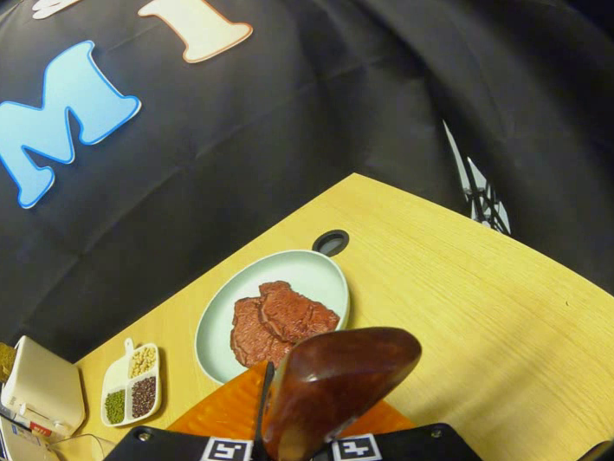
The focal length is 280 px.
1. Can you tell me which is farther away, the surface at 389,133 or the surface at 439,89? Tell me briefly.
The surface at 389,133, I'd say.
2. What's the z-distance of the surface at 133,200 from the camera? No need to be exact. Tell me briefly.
The depth is 49 cm.
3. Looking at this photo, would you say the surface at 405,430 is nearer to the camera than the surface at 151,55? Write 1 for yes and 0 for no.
1
